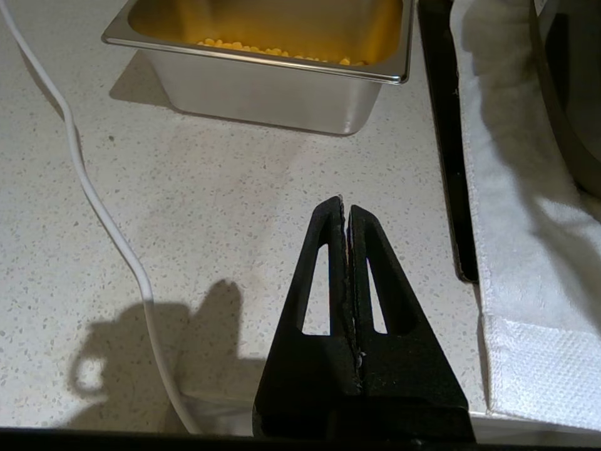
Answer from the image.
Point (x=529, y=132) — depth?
34.8 centimetres
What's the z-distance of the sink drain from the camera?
Not in the image
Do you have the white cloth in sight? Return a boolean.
True
